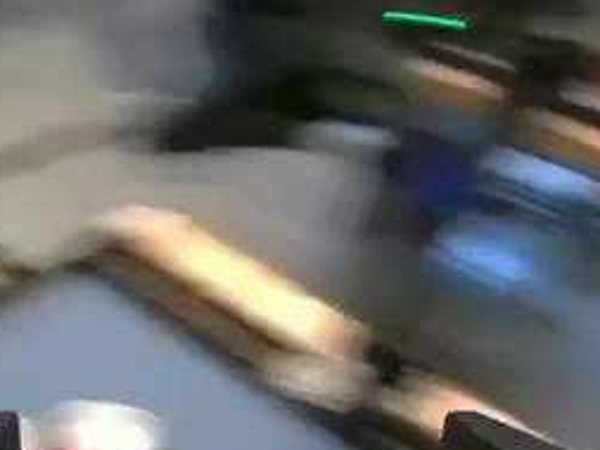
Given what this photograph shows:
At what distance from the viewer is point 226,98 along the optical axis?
37.7 cm

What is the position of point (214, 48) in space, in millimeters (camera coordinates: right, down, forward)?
(-44, -87, 392)

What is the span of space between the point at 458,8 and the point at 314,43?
7.0 centimetres

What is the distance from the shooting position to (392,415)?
820mm

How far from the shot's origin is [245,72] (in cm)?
38.0

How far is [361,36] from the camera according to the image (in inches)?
14.98

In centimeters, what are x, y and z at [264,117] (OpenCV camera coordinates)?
(-1.9, -5.1, 37.8)

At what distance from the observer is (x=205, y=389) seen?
83.0cm

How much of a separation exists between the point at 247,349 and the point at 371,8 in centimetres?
61.1

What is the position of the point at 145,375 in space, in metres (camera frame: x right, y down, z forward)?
(-0.170, 0.165, 0.821)

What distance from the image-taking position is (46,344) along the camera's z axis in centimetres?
81.1

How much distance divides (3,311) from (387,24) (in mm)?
622

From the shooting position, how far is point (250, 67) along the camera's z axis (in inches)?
14.97

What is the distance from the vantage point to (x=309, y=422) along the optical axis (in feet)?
2.75

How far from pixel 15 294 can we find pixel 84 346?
0.12m

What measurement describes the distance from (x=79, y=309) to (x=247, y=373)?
8.51 inches

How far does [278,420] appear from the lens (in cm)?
82.5

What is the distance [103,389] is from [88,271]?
242mm
